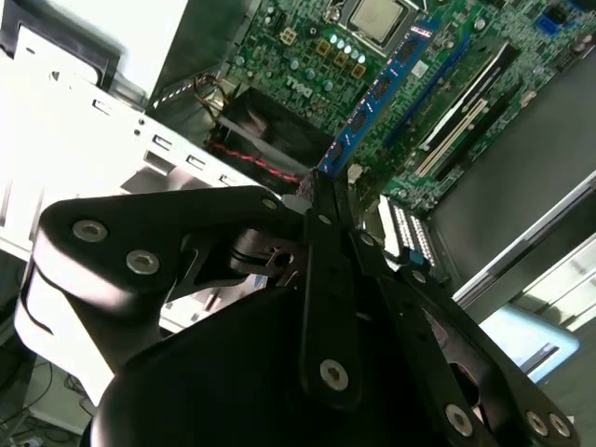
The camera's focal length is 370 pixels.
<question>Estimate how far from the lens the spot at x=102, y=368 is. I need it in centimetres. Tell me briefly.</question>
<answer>Estimated at 6.6 cm.</answer>
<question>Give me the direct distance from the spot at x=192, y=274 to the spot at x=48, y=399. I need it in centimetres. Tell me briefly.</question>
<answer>Looks like 241.4 cm.</answer>
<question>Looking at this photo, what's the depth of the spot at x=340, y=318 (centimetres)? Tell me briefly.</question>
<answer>That's 7.8 cm.</answer>
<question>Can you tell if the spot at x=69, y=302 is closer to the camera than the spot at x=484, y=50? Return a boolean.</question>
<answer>true</answer>
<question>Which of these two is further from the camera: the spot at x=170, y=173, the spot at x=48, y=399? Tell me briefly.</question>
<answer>The spot at x=48, y=399 is farther.</answer>
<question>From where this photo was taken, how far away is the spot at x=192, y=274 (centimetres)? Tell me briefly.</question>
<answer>9.7 cm or so.</answer>
